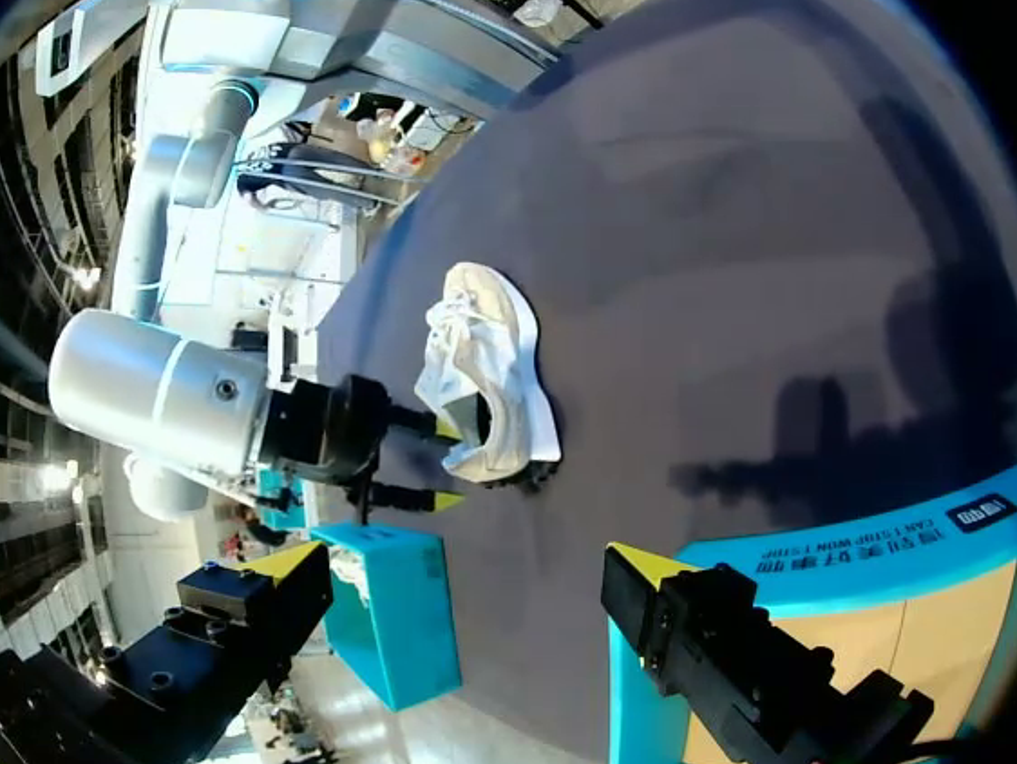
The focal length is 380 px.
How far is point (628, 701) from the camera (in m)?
0.188
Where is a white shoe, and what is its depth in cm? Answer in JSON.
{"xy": [480, 386], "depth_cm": 38.2}
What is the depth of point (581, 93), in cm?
36.0
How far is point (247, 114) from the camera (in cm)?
49.3
